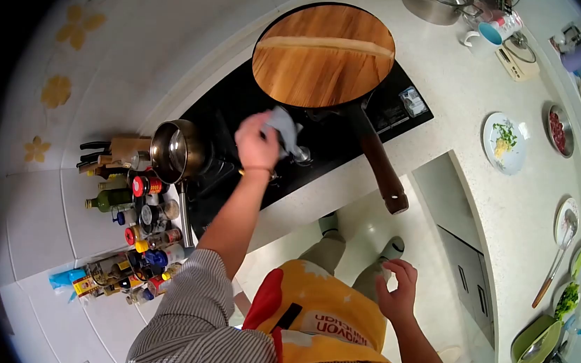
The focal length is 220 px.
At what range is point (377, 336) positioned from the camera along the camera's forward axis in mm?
487

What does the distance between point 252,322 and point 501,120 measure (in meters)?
0.93

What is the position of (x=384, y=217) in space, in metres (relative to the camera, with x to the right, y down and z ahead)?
(0.571, 0.211, 1.230)

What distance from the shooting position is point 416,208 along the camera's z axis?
1221 millimetres

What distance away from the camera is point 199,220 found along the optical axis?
0.71 metres

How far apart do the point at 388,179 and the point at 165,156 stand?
585 millimetres

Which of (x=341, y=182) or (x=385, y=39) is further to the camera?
(x=341, y=182)

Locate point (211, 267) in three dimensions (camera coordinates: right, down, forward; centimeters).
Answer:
(-13.8, 14.1, 33.2)

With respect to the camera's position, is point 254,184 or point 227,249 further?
point 254,184

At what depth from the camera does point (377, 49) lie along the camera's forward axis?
330 millimetres

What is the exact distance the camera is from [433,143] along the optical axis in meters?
0.45

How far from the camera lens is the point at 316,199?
533 millimetres

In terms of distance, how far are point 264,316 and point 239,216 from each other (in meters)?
0.33

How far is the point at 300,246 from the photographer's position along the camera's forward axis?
137.4 cm

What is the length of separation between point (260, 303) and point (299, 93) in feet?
1.86

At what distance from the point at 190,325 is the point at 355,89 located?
44.6 centimetres

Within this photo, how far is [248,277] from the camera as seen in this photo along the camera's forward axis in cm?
154.6

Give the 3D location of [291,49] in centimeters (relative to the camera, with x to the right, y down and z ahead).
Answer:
(-0.7, -28.3, 40.4)

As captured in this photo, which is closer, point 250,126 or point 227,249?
point 227,249

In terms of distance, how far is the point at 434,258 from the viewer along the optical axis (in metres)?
1.13

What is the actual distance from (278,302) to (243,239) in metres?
0.28
